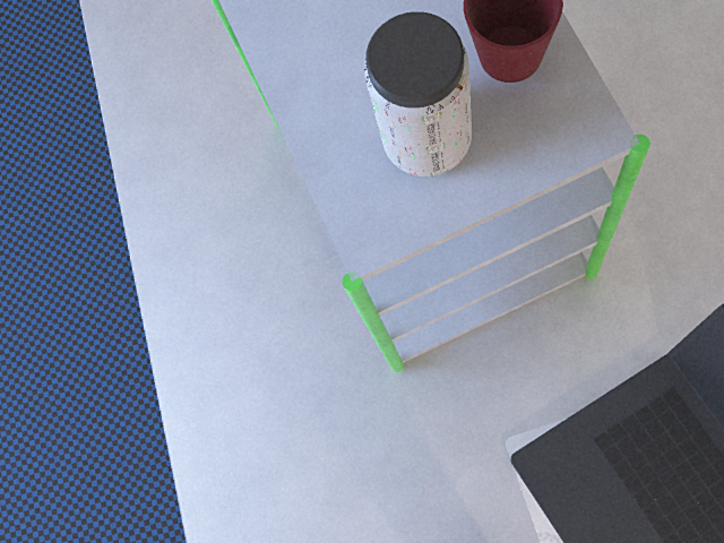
I want to know how far the spot at (436,285) is from the camera.
a) 2046mm
b) 460mm
c) 970mm
d) 4314mm
-> c
From the camera, how far is the jar at (420,92)?
a) 2211mm
b) 706mm
c) 1250mm
-> b
Which is nearer to us in this shot, the spot at (643,411) or the cup at (511,31)?
a) the cup at (511,31)
b) the spot at (643,411)
-> a
Give the depth of the spot at (502,286) relative to the camera.
a) 640mm
b) 1101mm
-> b
What is the depth value of the spot at (10,263)?
a) 2154mm
b) 1364mm
-> a
Can you measure the cup at (511,31) to the jar at (420,92)?
a) 202mm
b) 355mm
-> a
the camera and the spot at (417,338) less than 600mm apart?
a) Yes
b) No
-> b
